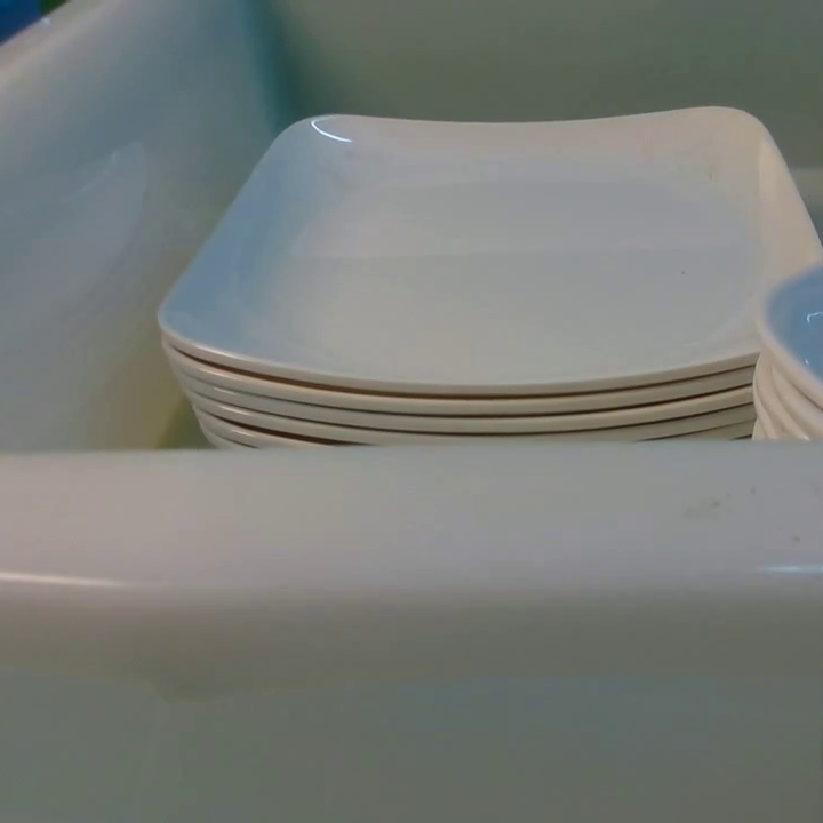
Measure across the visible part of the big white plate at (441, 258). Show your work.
True span ≈ 23.9 cm
Opposite edges: (194, 261), (819, 247)
Apparent span = √((819 - 194)² + (261 - 247)²) = 625 px
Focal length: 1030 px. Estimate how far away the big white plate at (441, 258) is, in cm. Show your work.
Distance = focal length × true span / apparent span = 1030 × 23.9 / 625 = 39.4 cm
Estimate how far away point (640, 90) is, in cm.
56.9
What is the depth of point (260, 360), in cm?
32.1
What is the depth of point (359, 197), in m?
0.468
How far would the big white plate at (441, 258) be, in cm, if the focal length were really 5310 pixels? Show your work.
Distance = focal length × true span / apparent span = 5310 × 23.9 / 625 = 203.1 cm
